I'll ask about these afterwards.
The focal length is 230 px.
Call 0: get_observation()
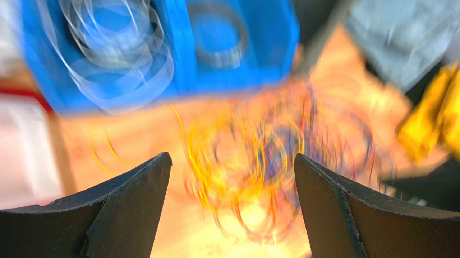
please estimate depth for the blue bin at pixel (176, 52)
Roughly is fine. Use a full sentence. The range from the camera to the blue bin at pixel (176, 52) is 27 centimetres.
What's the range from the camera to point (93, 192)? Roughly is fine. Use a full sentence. Point (93, 192) appears at a camera distance of 8 centimetres.
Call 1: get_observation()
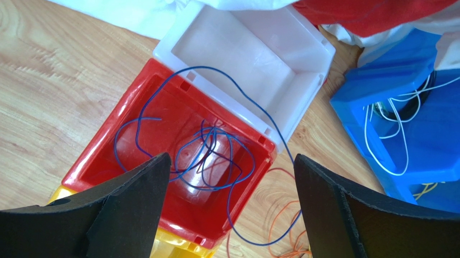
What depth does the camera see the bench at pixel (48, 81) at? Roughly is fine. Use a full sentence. The depth of the bench at pixel (48, 81) is 23 centimetres.
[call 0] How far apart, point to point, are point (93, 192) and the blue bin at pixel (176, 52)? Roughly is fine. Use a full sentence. The Euclidean distance from point (93, 192) to the blue bin at pixel (176, 52) measures 21 centimetres.
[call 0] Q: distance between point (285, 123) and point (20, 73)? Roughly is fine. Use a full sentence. Between point (285, 123) and point (20, 73), the distance is 38 centimetres.
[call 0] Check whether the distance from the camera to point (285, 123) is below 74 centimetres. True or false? True.
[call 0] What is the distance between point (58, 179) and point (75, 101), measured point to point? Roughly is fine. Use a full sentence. The vector from point (58, 179) to point (75, 101) has a length of 9 centimetres.
